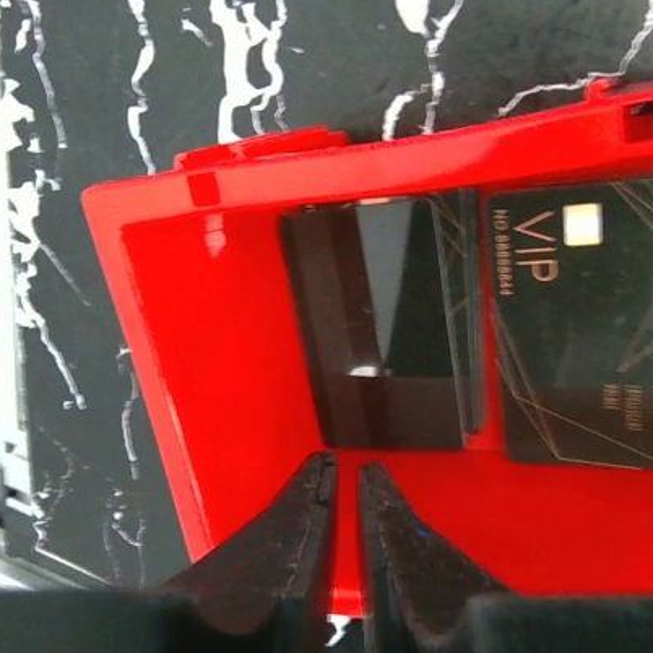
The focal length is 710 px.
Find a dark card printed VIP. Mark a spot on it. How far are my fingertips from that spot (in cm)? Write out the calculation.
Where the fingertips would meet: at (343, 472), depth ~ 14.9 cm
Dark card printed VIP: at (627, 259), depth ~ 19.0 cm
Ahead = object depth - fingertip depth = 19.0 - 14.9 = 4.1 cm
Right of the fingertips ~ 7.7 cm
Down from the fingertips ~ -5.3 cm
Straight-line distance = sqrt(ahead**2 + right**2 + down**2) = sqrt(4.1**2 + 7.7**2 + (-5.3)**2) = 10.2 cm
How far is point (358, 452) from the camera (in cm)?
25.3
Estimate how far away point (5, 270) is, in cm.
29.1
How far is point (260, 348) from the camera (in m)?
0.22
